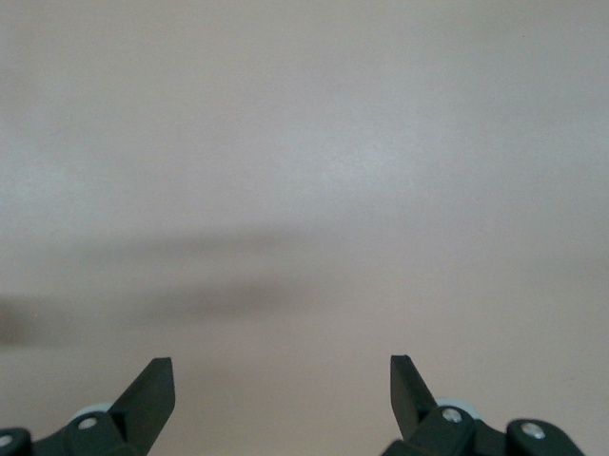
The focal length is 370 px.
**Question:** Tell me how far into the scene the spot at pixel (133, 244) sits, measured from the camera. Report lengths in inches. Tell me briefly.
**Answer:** The camera is 21.5 in from the spot at pixel (133, 244).

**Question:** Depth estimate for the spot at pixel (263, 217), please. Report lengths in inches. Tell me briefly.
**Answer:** It's 21.5 in away.

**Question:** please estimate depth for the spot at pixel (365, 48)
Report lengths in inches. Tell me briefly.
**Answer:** About 20.8 in.

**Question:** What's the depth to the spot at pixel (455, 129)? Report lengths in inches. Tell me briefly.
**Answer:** About 21.3 in from the camera.

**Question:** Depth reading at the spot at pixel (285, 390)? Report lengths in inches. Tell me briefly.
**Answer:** Depth: 22.5 in.

